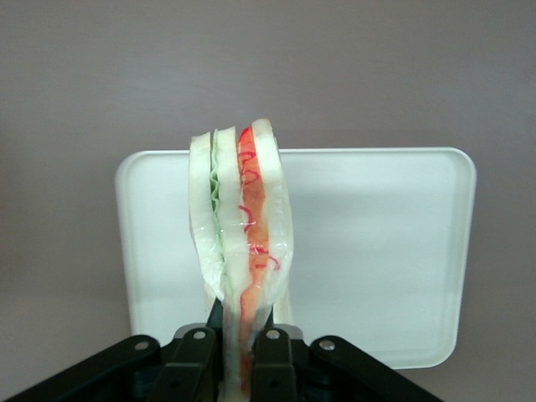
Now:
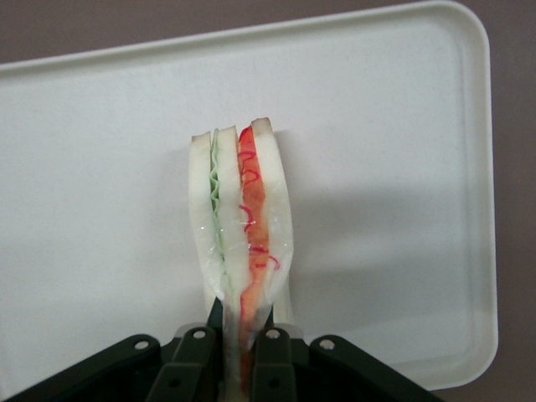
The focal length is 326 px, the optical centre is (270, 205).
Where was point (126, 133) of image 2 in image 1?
hidden
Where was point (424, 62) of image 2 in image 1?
[438, 177]
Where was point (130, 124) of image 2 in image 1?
hidden
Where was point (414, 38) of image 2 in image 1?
[435, 163]
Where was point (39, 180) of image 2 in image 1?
hidden
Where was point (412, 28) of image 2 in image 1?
[435, 157]
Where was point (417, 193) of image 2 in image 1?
[423, 251]
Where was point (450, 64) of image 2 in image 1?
[453, 180]
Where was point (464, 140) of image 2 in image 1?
[454, 223]
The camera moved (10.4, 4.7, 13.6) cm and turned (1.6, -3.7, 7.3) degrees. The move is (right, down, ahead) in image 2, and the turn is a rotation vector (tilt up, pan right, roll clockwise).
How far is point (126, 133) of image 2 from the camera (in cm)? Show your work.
Same point in image 1: hidden, so can't triangulate
Depth ≈ 21.6 cm
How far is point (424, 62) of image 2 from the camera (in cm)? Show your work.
Same point in image 1: (438, 177)
Lens distortion: small
Corrected for the turn = (438, 177) rotated by (-1.6, 3.7, -7.3) degrees = (460, 162)
Shift in y = 162 - 62 = 100 px
Pixels from centre = 162 - 205 = -43 px
Depth = (focal length × move down - pixels from centre × move ahead) / shift = (326 × 4.7 - (-43) × 13.6) / 100 = (1532.2 - (-584.8)) / 100 = 2117 / 100 = 21.2 cm
